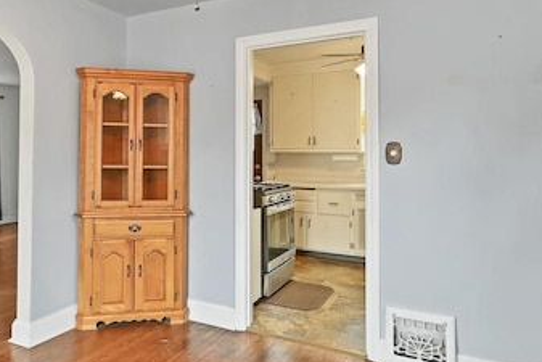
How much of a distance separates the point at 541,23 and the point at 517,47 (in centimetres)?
15

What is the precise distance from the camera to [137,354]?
9.10 ft

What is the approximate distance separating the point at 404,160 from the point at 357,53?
2705mm

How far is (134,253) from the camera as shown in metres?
3.23

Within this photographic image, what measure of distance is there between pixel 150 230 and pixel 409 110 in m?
1.94

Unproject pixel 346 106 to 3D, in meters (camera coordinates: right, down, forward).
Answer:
(0.86, -0.92, 5.80)

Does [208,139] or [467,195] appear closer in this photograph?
[467,195]

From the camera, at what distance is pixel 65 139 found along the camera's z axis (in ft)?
9.95

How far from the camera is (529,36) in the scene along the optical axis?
8.99 feet

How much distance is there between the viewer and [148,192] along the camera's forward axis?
3.35 m

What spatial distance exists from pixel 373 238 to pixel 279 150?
3.24 m

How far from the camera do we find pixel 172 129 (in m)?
3.34

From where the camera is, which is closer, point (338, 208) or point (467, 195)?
point (467, 195)

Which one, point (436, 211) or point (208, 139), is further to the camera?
point (208, 139)

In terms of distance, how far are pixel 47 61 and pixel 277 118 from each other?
361cm

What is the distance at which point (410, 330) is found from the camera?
9.68ft

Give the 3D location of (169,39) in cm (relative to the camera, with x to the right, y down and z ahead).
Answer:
(-85, -116, 351)

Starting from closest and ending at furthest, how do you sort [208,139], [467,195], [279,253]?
[467,195], [208,139], [279,253]

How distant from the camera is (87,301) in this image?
311 centimetres

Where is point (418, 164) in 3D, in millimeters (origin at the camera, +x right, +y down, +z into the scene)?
(849, -99, 2932)

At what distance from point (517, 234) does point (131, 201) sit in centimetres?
241

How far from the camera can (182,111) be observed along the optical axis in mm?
3358

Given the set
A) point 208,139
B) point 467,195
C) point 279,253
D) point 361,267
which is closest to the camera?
point 467,195
